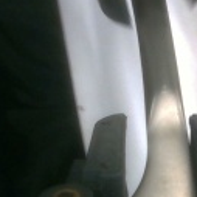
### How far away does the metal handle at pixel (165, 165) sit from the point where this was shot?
The distance between the camera and the metal handle at pixel (165, 165) comes out to 79mm.

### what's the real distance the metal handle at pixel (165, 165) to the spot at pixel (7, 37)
In the real scene, the metal handle at pixel (165, 165) and the spot at pixel (7, 37) are separated by 197mm, point to point.

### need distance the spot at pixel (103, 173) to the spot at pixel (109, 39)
The spot at pixel (103, 173) and the spot at pixel (109, 39) sit about 127mm from each other.

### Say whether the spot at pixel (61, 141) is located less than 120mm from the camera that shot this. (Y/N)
N

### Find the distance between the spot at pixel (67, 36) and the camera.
The spot at pixel (67, 36) sits 195mm from the camera.

